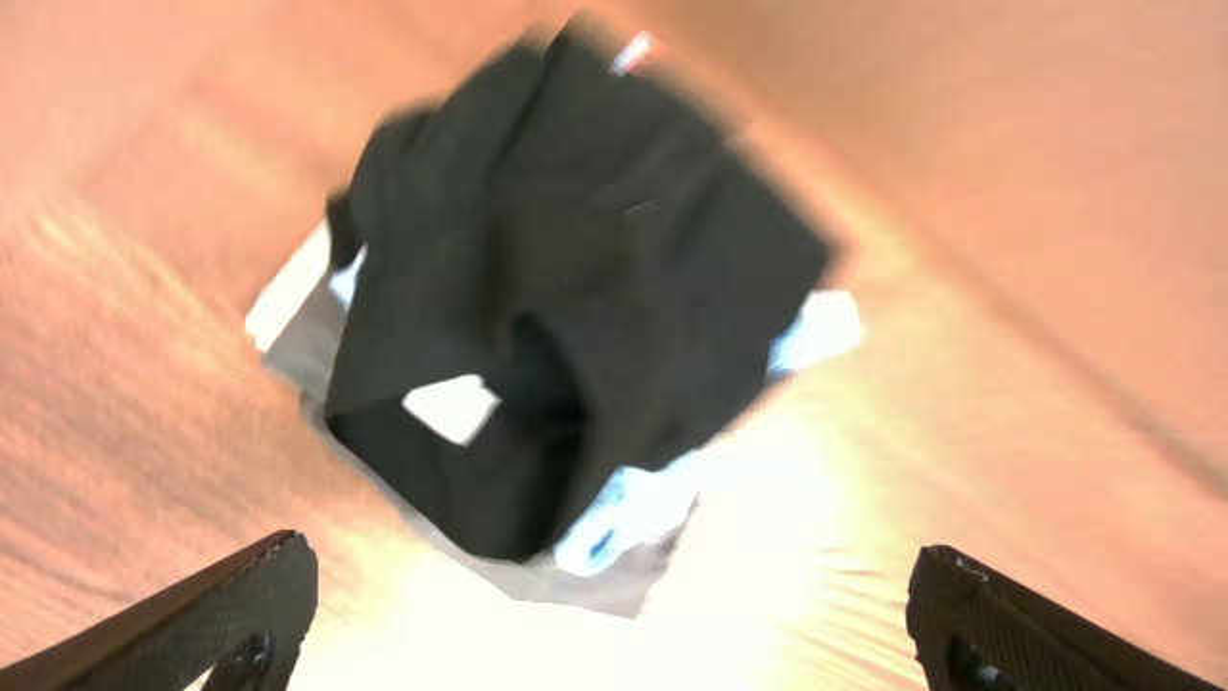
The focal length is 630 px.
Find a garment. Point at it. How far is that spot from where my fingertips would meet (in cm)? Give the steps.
Where the fingertips would meet: pixel (610, 567), depth ≈ 9.5 cm
Garment: pixel (595, 267), depth ≈ 24.3 cm
Ahead = object depth − fingertip depth = 24.3 − 9.5 = 14.8 cm
Right of the fingertips ≈ -0.7 cm
Down from the fingertips ≈ -6.4 cm
Straight-line distance = √(ahead² + right² + down²) = √(14.8² + (-0.7)² + (-6.4)²) = 16.1 cm
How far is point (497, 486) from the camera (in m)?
0.27
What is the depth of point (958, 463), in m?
0.51
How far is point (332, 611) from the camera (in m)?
0.39
